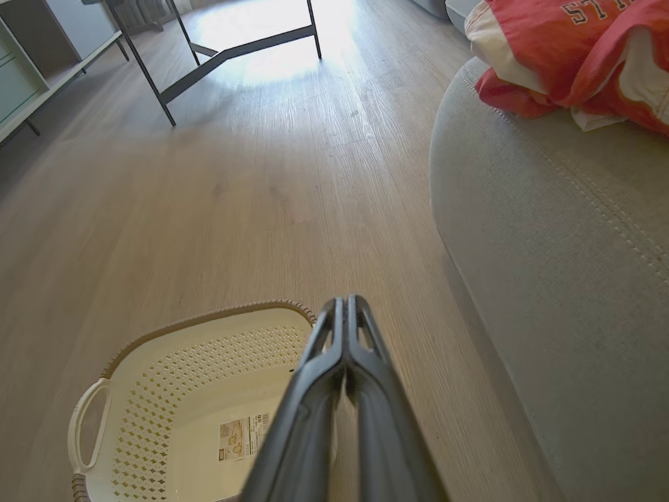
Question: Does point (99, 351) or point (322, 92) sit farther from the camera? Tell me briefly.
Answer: Point (322, 92), it's more distant.

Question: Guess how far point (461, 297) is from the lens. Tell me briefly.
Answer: 0.59 metres from the camera.

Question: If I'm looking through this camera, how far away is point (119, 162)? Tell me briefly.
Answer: 1.23 metres or so.

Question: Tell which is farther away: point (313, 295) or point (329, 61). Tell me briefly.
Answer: Point (329, 61) sits farther back.

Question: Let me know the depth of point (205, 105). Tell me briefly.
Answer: Around 1.41 metres.

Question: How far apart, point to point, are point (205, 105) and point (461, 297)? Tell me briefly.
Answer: ~1.30 metres

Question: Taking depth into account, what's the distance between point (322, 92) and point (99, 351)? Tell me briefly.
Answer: ~1.06 metres

